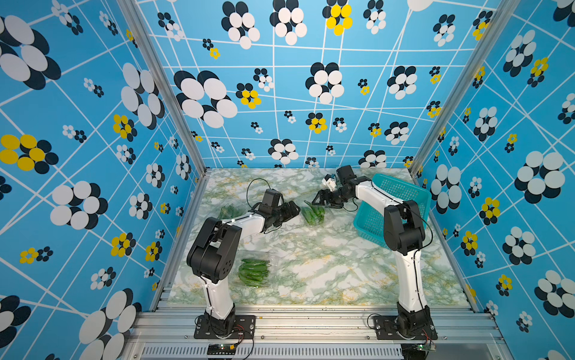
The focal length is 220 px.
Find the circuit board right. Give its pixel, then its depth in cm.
(409, 350), 71.3 cm
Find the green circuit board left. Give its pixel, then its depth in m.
(212, 348), 0.732 m
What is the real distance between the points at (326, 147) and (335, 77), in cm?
36.3
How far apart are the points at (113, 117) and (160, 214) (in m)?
0.39
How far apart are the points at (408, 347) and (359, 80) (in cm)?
98.1
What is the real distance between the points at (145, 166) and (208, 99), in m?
0.38
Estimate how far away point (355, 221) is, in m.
0.91
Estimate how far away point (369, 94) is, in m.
0.94
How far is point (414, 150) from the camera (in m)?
1.17
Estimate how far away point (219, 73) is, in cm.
87.6
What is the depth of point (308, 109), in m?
1.00
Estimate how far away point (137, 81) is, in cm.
77.1
